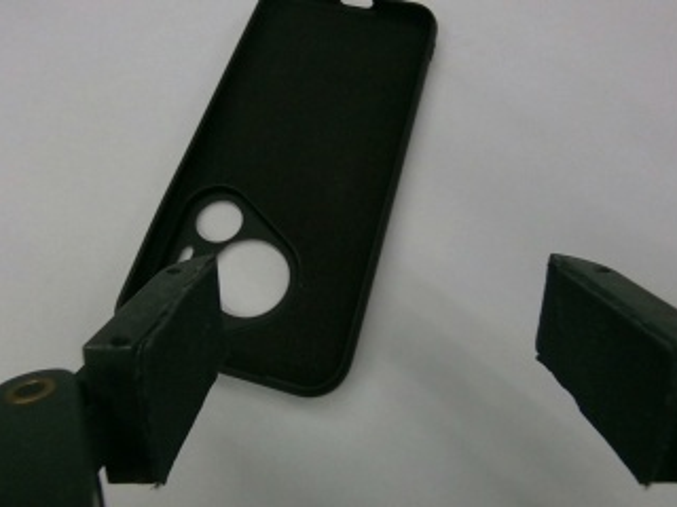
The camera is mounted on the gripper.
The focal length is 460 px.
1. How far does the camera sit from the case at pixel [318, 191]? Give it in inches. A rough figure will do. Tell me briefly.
The distance from the camera to the case at pixel [318, 191] is 7 inches.
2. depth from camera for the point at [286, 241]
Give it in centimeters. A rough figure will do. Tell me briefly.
The point at [286, 241] has a depth from the camera of 17 centimeters.
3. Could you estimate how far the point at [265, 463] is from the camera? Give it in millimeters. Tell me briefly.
The camera is separated from the point at [265, 463] by 144 millimeters.
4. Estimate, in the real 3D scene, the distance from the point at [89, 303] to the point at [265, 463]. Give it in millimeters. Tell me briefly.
A string stretched from the point at [89, 303] to the point at [265, 463] would measure 84 millimeters.
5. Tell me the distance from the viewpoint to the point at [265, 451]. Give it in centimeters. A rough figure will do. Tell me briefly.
In camera coordinates, the point at [265, 451] has a depth of 15 centimeters.
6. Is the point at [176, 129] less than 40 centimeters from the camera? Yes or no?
Yes
